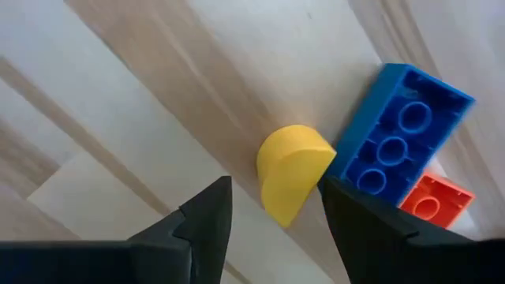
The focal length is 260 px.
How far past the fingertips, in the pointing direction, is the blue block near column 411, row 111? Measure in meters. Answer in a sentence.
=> In the pointing direction, the distance still to close between the jaws and the blue block near column 411, row 111 is 0.006 m.
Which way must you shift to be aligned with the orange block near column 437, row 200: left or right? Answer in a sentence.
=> To reach the orange block near column 437, row 200, the hand has to go right.
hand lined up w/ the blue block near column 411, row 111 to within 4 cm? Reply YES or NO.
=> NO
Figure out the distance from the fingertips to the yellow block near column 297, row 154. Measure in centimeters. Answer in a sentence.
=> The separation between the fingertips and the yellow block near column 297, row 154 measures 1.7 cm.
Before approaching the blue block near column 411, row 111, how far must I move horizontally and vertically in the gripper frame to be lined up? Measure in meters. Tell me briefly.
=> Move 0.053 m right and 0.031 m up.
